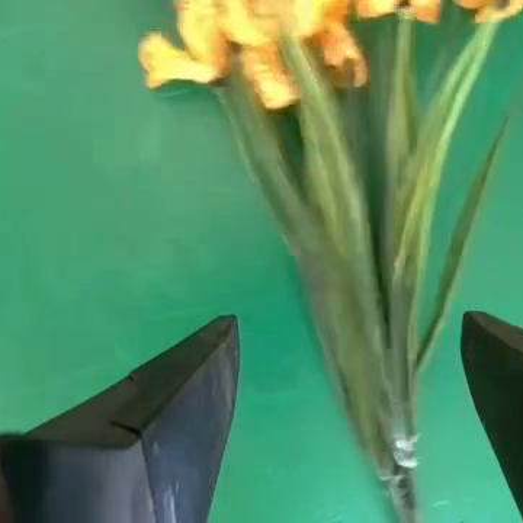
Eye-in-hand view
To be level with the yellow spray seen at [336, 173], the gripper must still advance 3.6cm.
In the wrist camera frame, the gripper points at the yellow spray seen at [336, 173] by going up.
